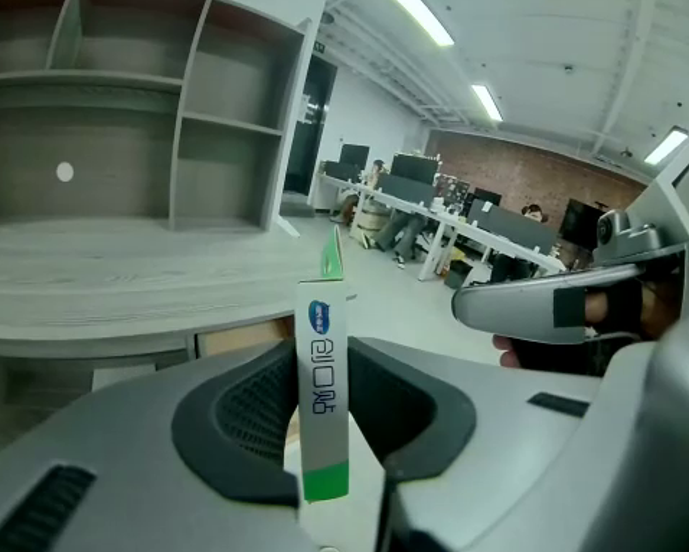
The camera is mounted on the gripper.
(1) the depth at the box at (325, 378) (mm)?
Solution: Somewhere near 96 millimetres.
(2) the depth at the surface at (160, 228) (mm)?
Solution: Somewhere near 402 millimetres.
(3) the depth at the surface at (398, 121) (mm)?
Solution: Somewhere near 3826 millimetres.
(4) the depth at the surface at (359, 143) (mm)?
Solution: Somewhere near 3592 millimetres.
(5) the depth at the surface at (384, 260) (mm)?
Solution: Somewhere near 2685 millimetres.
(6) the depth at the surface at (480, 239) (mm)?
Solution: Somewhere near 1872 millimetres.
